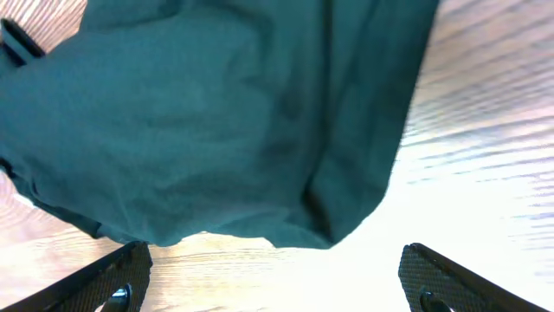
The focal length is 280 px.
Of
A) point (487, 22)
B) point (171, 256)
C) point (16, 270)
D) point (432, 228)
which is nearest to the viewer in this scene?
point (487, 22)

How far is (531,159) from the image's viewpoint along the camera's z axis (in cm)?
16.4

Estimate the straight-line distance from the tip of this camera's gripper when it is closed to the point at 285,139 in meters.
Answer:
0.10

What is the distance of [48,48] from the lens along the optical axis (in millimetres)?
264

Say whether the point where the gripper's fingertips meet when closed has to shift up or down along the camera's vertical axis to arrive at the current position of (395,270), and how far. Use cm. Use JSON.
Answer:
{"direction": "down", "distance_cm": 6.5}

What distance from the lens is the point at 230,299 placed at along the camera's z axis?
1.163 ft

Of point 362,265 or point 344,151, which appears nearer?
point 344,151

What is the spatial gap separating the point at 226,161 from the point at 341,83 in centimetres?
9.4

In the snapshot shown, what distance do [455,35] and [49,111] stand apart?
321 millimetres

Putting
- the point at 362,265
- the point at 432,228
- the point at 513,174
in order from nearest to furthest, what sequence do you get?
the point at 513,174
the point at 432,228
the point at 362,265

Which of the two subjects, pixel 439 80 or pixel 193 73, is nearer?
pixel 439 80

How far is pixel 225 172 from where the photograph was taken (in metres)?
0.20

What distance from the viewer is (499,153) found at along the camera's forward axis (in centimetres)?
16.9

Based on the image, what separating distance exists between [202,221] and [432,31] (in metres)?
0.19

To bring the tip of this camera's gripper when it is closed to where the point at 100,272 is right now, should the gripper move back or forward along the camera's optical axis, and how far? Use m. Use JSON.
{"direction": "back", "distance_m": 0.025}

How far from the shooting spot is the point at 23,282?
643 mm

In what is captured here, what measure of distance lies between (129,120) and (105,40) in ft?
0.20

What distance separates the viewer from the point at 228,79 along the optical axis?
185 millimetres

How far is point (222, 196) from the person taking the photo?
0.656ft

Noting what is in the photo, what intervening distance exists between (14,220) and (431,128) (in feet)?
2.14

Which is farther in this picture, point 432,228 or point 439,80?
point 432,228

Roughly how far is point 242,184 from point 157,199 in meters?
0.09

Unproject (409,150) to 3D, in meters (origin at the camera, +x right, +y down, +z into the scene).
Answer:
(0.090, -0.003, 0.187)

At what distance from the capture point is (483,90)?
0.16m

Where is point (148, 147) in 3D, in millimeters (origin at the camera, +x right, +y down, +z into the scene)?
(-103, -6, 230)

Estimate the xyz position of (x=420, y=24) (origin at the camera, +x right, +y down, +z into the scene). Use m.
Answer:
(0.079, -0.070, 0.150)

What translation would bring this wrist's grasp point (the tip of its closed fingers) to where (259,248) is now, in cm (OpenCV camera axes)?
(-1.6, 6.1, 19.4)
